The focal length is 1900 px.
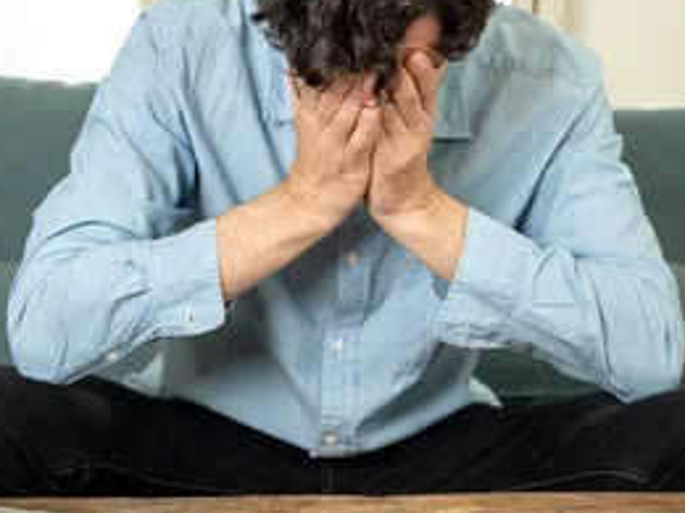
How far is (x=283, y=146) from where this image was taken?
204 centimetres

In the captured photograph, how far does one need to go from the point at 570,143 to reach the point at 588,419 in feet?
0.99

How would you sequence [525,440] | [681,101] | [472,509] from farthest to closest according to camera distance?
[681,101]
[525,440]
[472,509]

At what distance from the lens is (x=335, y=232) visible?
6.56 feet

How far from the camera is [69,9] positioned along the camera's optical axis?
12.4ft

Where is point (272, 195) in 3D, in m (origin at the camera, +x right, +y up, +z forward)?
(-0.07, 0.06, 1.80)

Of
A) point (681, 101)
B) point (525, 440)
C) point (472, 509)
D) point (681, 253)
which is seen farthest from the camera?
point (681, 101)

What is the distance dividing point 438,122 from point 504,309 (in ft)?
1.02

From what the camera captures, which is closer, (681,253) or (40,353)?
(40,353)

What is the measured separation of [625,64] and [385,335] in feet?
6.10

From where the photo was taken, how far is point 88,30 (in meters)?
3.77

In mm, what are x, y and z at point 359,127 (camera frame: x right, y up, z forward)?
(16, 118, 1738)

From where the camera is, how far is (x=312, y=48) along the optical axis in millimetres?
1670

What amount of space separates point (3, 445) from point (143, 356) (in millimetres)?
744

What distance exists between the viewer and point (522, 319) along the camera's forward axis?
1.82 meters

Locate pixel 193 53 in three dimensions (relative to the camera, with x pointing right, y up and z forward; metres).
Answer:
(-0.16, 0.22, 2.03)

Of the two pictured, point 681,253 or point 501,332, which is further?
point 681,253

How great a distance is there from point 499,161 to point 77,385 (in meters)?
0.51

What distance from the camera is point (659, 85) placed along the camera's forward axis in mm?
3755

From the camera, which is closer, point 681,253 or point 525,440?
point 525,440

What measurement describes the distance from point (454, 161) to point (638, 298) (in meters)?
0.29

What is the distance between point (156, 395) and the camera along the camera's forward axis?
207cm

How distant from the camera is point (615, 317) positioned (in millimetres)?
1850
